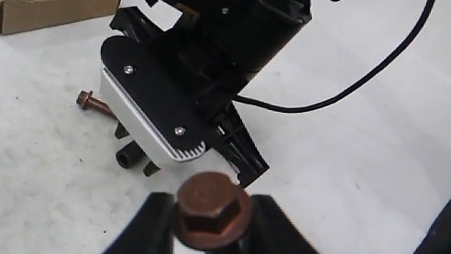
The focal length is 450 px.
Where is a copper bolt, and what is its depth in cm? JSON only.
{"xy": [214, 208], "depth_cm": 10.1}
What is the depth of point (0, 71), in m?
0.428
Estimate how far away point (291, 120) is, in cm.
52.4
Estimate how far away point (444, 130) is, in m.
0.620
